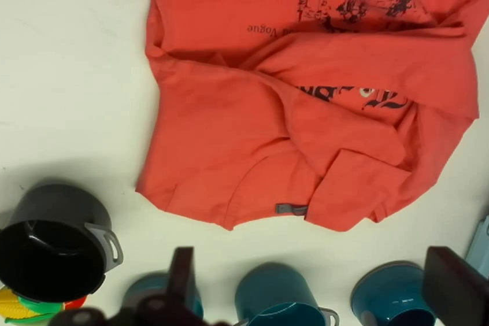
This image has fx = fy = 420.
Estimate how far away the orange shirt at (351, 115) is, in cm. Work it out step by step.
Real span ≈ 36.5 cm
Endpoints: (158, 115), (477, 115)
Span in pixels = 477 - 158 = 319 px
Distance = focal length × real span / span in pixels = 420 × 36.5 / 319 = 48.1 cm
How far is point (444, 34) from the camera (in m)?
0.437
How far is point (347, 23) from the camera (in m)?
0.426
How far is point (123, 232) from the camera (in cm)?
53.1
